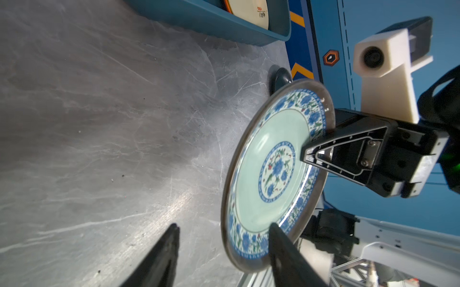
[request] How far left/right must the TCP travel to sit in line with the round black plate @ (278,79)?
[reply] Looks like 15.3 centimeters right.
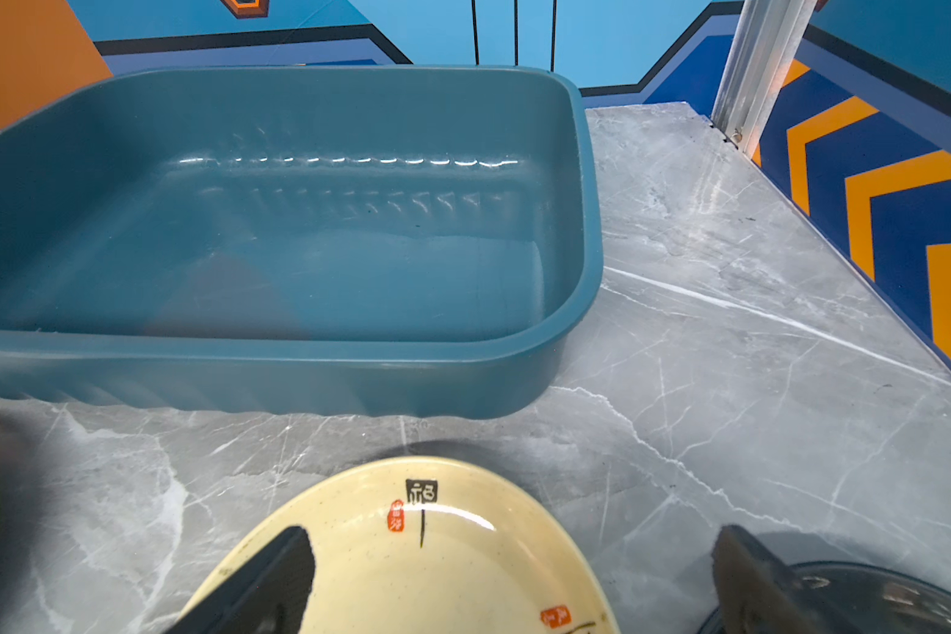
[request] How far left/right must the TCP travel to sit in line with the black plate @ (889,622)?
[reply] Looks like 12.5 centimeters right.
